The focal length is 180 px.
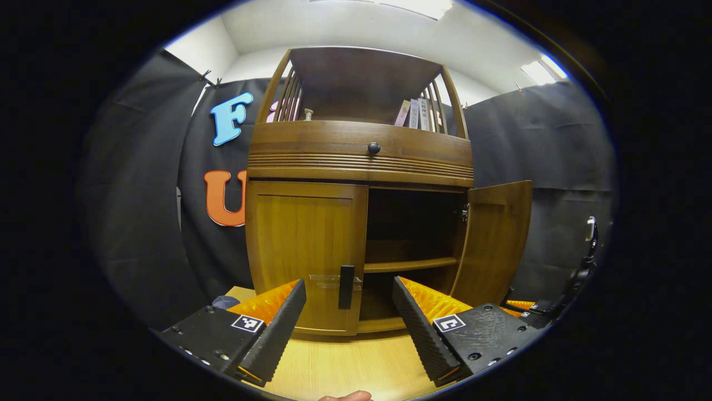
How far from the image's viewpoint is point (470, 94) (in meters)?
1.070

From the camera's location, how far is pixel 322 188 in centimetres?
34.1

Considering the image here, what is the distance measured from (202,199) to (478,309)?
96.3cm

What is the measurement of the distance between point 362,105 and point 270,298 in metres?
0.878

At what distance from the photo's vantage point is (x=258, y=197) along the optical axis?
0.323 meters

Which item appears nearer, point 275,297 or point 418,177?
point 275,297

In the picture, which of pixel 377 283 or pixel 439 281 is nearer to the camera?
pixel 439 281

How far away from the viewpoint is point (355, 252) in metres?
0.360

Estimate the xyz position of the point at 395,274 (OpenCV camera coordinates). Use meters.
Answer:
(0.173, 0.356, 0.702)

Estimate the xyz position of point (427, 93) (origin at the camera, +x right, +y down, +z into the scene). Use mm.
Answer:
(336, -577, 632)

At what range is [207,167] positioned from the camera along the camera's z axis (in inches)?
24.15

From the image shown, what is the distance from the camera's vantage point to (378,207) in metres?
0.647

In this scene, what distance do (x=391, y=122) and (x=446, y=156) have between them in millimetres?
517

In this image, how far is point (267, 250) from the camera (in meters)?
0.339

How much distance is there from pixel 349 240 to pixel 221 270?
31.76 inches

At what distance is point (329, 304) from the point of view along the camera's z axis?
0.364 m

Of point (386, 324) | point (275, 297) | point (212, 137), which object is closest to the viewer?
point (275, 297)

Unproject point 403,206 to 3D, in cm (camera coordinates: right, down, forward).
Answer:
(18.1, 1.6, 65.8)

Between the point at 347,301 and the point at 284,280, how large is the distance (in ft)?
0.507

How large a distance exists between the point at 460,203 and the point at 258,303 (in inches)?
18.31

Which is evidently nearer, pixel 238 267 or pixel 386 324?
pixel 386 324

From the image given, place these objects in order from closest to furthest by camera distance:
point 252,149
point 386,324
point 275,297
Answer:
point 275,297 → point 252,149 → point 386,324

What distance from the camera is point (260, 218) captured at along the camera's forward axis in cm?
32.9
